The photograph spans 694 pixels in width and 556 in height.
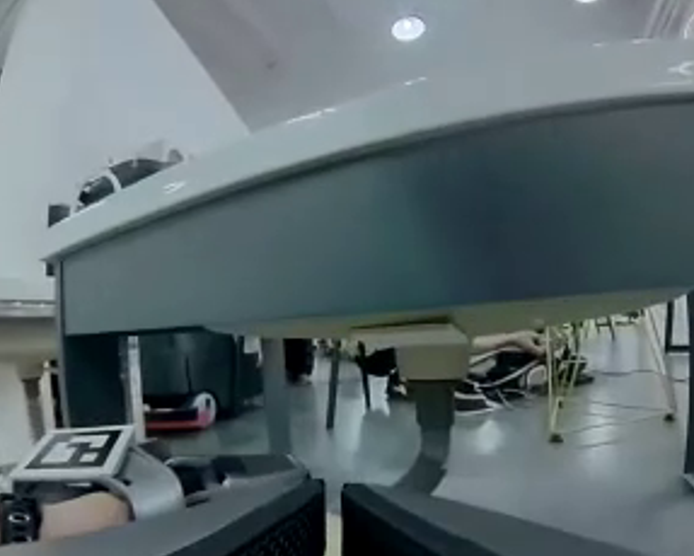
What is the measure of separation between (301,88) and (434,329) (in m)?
6.791

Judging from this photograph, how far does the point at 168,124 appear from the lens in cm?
286.1

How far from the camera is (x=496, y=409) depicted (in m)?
1.210

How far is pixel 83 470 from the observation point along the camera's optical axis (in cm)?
16.4

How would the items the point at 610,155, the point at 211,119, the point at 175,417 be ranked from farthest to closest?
1. the point at 211,119
2. the point at 175,417
3. the point at 610,155

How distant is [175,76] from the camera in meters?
2.997

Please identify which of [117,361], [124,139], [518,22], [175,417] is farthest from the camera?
[518,22]

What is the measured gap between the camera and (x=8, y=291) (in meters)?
0.521

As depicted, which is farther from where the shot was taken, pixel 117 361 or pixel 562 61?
pixel 117 361

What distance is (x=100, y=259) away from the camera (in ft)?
0.857

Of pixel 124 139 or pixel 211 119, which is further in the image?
pixel 211 119

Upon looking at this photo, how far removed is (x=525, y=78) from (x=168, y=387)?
1.288 metres

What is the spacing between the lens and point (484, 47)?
536.2 cm

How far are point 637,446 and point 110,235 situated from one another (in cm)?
107.8

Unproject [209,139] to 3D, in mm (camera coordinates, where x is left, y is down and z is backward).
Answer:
(1346, -1386, -3364)

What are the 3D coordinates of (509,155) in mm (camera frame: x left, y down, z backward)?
(-69, -53, -147)

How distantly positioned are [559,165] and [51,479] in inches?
11.96

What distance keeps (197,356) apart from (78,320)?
3.449ft

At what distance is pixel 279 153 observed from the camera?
18.6 centimetres

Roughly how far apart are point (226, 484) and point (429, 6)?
6.440 m

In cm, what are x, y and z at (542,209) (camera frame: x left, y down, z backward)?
(-8.2, -2.9, -14.2)

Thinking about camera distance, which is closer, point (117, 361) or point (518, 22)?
point (117, 361)

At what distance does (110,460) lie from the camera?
6.95 inches
